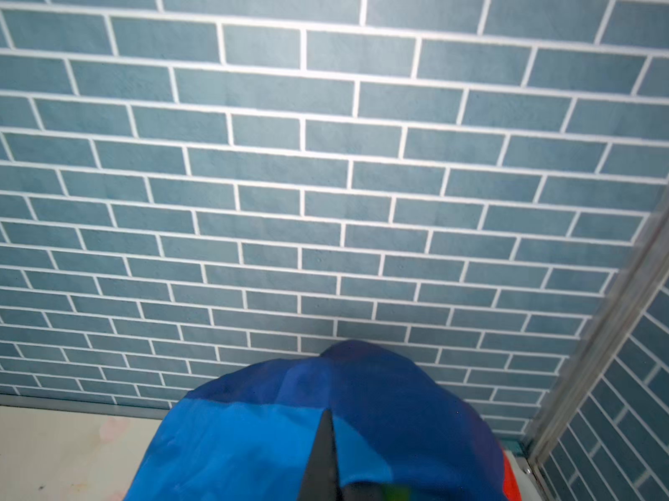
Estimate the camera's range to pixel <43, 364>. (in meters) ~0.563 meters
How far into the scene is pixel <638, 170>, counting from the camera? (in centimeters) ~35.6 centimeters
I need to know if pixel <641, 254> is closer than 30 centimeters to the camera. No
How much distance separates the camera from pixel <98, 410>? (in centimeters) ~58.5 centimeters
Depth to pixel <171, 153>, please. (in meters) ~0.376 meters
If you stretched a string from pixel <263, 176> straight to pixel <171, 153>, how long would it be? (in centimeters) ~12.4 centimeters
